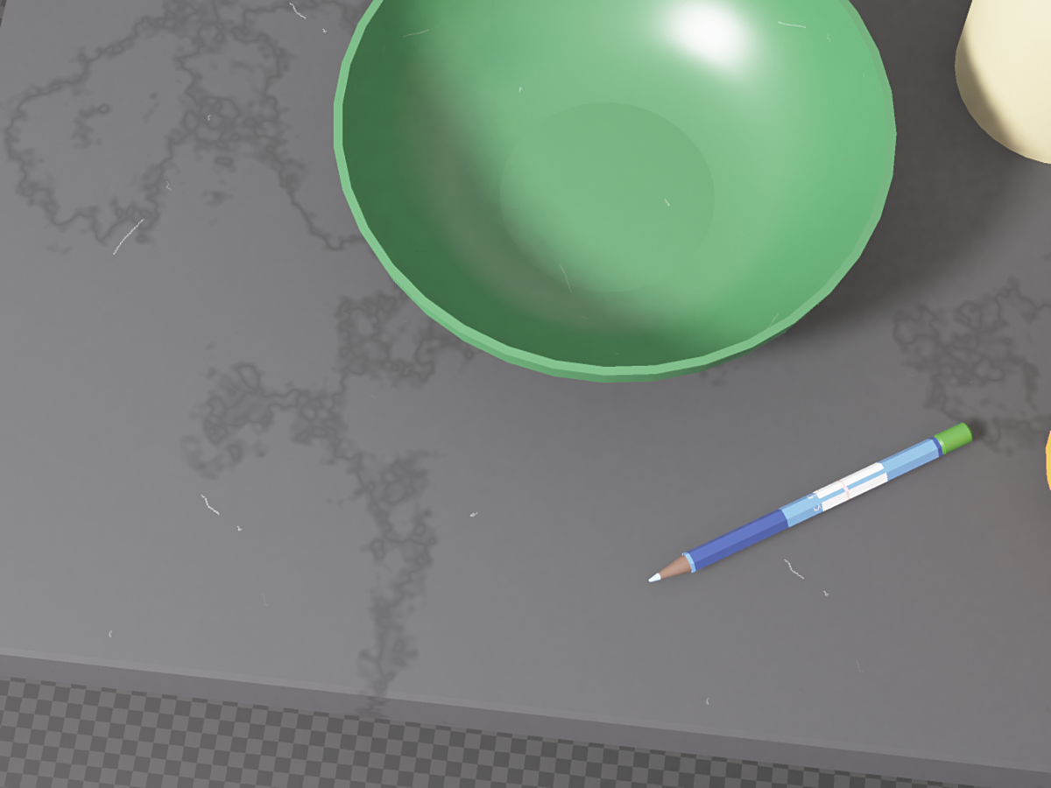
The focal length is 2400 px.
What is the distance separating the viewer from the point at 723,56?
883 millimetres

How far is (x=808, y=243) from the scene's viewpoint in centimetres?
84.4

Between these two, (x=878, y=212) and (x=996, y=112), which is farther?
(x=996, y=112)

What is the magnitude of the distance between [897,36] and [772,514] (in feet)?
0.671

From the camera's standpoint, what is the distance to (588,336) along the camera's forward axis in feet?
2.759

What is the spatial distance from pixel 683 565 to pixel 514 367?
0.314ft

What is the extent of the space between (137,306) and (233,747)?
853 millimetres

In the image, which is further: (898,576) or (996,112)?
(996,112)

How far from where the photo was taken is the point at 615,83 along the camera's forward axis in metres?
0.890

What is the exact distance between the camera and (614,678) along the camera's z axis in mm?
802

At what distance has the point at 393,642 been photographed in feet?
2.644

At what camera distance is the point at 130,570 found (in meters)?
0.815

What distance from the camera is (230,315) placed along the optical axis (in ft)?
2.803

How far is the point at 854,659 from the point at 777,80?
215mm

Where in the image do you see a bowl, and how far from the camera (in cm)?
(615, 171), 87.6 cm

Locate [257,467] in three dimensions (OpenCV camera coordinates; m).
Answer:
(-0.093, 0.026, 0.831)

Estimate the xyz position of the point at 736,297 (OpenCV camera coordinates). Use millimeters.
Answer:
(74, -34, 846)
